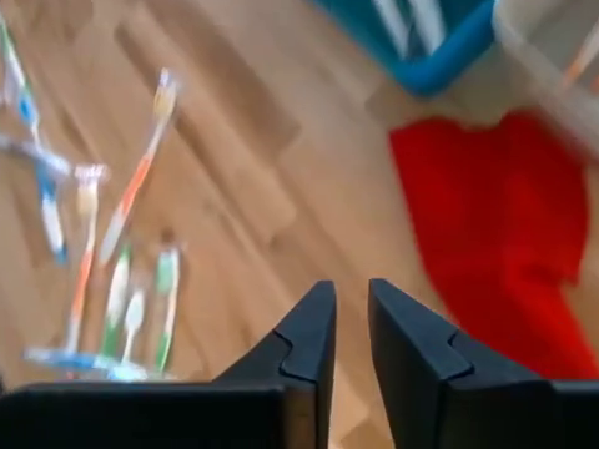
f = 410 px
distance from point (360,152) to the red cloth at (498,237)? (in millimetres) Looks like 114 millimetres.
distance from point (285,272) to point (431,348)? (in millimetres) Looks like 238 millimetres.
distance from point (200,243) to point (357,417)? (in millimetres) Looks like 179 millimetres.
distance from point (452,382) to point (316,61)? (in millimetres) Looks like 293 millimetres.
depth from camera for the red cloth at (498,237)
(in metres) 0.215 metres or so.
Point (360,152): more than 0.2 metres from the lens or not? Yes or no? yes
